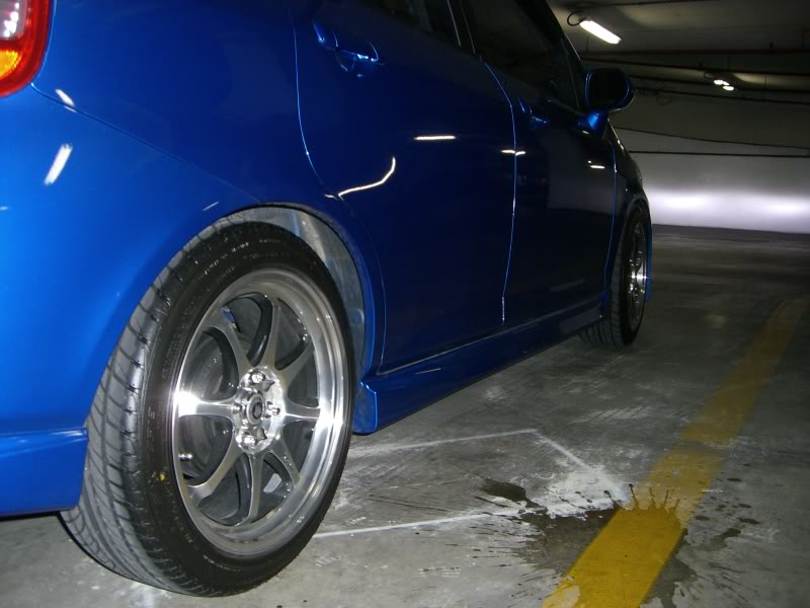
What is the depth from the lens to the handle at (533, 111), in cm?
241.5
